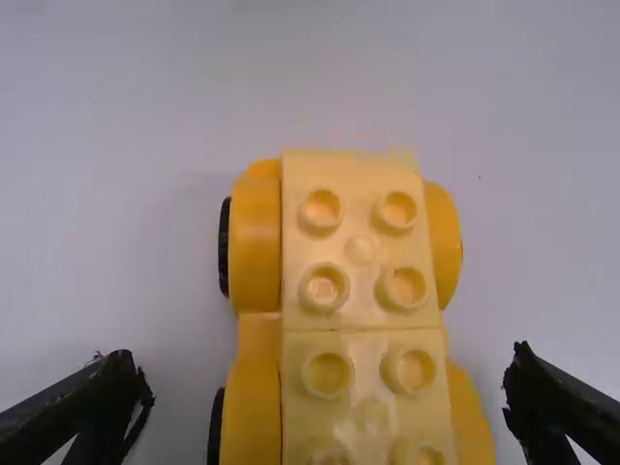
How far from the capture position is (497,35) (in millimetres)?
162

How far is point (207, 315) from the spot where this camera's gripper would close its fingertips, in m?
0.038

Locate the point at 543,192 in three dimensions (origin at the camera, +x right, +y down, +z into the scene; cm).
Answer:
(8.3, -1.6, 13.9)

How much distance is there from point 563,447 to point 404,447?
0.128ft

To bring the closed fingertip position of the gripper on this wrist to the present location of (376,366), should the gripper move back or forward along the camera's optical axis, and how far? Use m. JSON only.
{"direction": "back", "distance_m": 0.021}

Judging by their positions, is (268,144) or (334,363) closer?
(334,363)

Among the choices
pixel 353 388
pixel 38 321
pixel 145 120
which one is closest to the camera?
pixel 353 388

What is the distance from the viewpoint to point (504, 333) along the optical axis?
4.69 inches

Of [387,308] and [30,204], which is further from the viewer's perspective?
[30,204]

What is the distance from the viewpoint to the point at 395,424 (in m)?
0.070

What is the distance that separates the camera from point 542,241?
0.132 m

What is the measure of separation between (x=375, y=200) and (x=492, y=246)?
6.5 centimetres

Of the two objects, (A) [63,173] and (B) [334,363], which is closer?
(B) [334,363]

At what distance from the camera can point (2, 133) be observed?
0.119 metres

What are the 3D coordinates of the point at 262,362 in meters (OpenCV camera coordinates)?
(-0.012, 0.028, 0.084)

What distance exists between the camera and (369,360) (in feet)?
0.242

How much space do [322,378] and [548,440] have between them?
0.053 metres

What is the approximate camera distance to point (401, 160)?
0.302ft

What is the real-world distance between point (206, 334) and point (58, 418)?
43 millimetres

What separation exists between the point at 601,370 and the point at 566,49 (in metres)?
0.134

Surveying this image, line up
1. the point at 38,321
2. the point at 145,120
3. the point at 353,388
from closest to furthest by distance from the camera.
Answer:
the point at 353,388 < the point at 38,321 < the point at 145,120

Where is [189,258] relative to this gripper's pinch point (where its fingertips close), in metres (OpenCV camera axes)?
(-0.039, -0.028, 0.020)

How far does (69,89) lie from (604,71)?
0.214 metres

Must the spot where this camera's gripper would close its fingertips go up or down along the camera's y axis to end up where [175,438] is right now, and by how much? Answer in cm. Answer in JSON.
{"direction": "down", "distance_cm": 1.9}

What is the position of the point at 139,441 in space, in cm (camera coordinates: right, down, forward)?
(-4.7, 5.3, 9.7)

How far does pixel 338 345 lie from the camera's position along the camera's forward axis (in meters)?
0.074

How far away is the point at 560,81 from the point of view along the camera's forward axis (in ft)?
0.519
